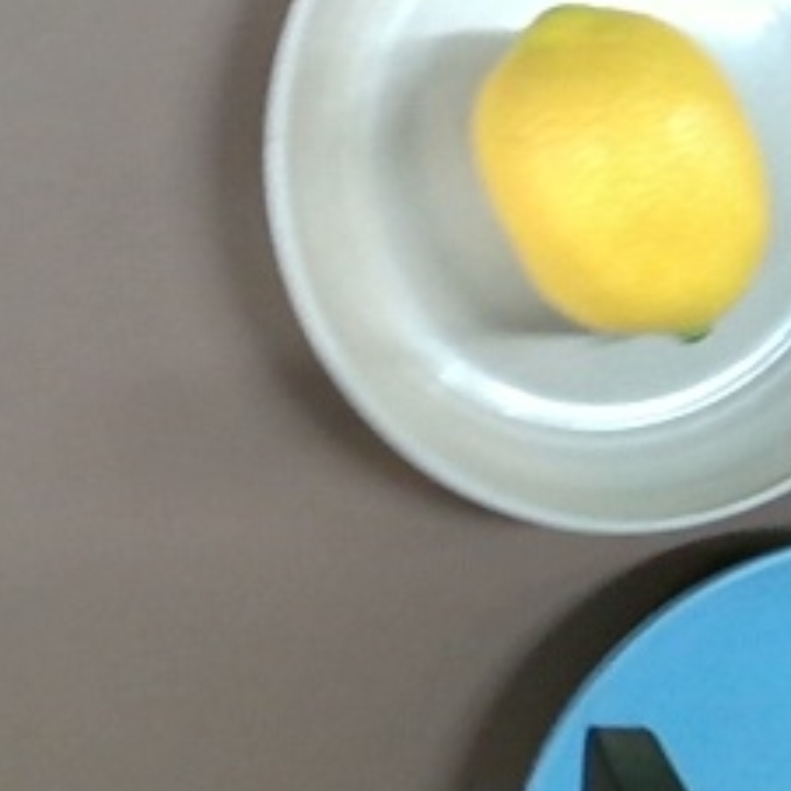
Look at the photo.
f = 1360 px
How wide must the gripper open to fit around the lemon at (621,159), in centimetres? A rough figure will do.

~6 centimetres

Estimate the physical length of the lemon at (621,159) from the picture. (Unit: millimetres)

~85 millimetres

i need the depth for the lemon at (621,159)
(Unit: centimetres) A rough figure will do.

~30 centimetres

